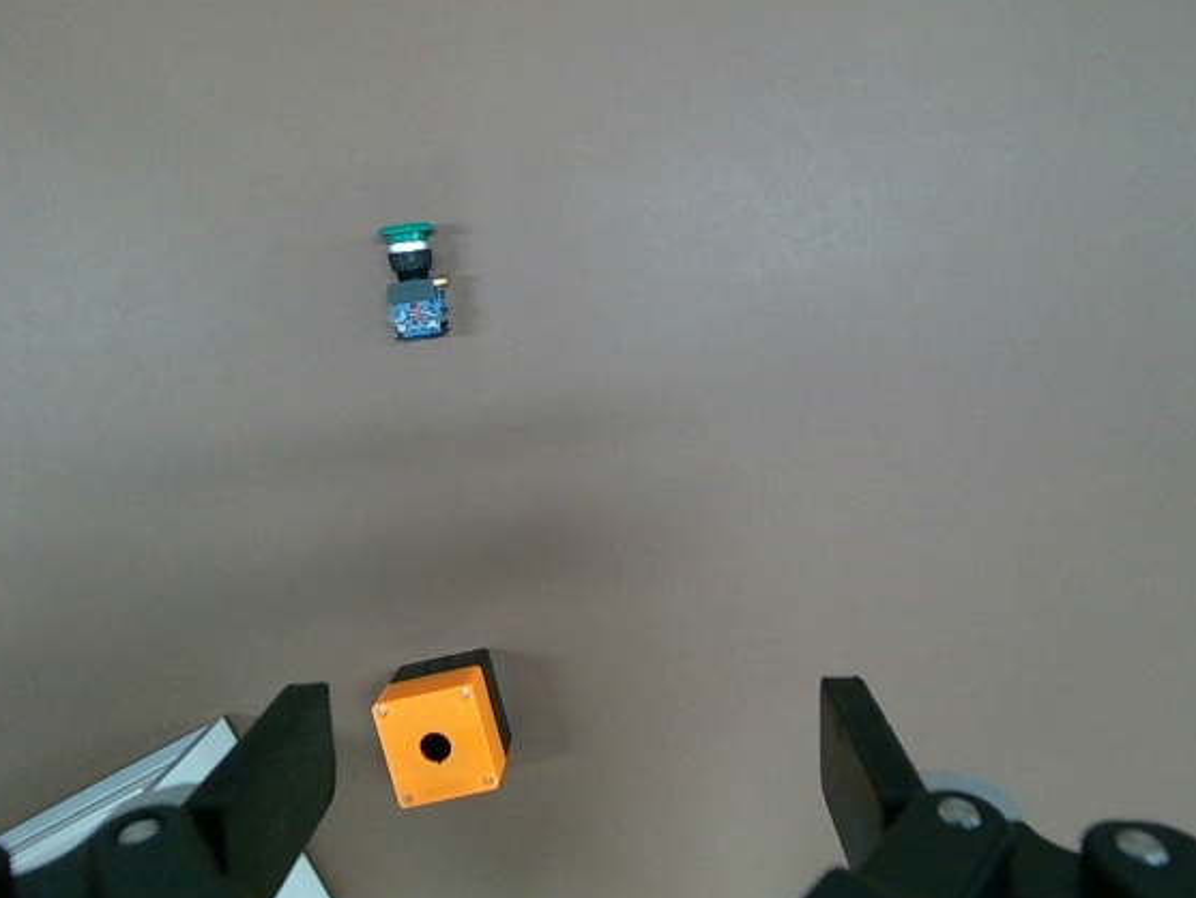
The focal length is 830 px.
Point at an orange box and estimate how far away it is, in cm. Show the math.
Location: (439, 716)
Edges: (428, 662), (458, 797)
Apparent span = sqrt((458 - 428)^2 + (797 - 662)^2) = 138 px
Physical span ≈ 9.5 cm
Distance = focal length * physical span / apparent span = 830 * 9.5 / 138 = 57.1 cm
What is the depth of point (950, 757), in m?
0.636
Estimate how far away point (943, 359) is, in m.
0.600
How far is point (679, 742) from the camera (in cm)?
63.7
